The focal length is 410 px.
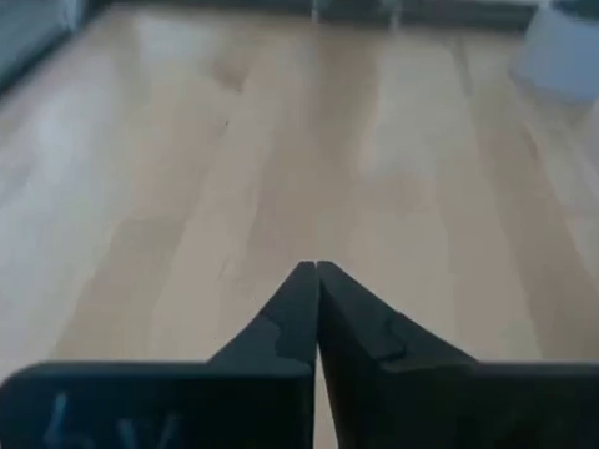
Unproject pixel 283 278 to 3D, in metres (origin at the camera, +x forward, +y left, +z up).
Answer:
(0.268, 0.011, -0.036)

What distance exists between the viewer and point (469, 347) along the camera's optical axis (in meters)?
0.24

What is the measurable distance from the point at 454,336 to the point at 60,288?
24.7 centimetres

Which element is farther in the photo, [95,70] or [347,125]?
[95,70]

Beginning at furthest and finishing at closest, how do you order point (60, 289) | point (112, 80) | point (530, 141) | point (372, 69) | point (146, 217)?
point (372, 69) → point (112, 80) → point (530, 141) → point (146, 217) → point (60, 289)

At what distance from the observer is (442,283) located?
275 mm

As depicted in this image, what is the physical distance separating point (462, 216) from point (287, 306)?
0.28 meters

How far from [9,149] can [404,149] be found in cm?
35.2

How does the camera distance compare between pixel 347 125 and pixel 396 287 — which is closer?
pixel 396 287

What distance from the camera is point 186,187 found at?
31.9 centimetres

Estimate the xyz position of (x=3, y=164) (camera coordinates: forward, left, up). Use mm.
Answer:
(323, 250, 51)

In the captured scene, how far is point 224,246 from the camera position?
0.28m

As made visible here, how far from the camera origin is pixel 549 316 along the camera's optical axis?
265 mm

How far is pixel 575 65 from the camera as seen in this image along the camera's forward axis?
431mm

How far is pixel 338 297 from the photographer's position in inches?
3.33

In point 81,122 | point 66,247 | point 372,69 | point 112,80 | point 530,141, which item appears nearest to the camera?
point 66,247

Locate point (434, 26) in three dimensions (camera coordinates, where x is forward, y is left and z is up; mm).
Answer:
(571, -187, 274)

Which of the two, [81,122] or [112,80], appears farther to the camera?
[112,80]

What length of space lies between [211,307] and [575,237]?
272mm

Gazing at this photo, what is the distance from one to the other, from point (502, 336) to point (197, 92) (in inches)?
13.80

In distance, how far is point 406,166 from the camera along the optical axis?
1.176 ft

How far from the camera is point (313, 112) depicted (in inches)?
16.00

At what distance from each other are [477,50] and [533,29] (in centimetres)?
8.3
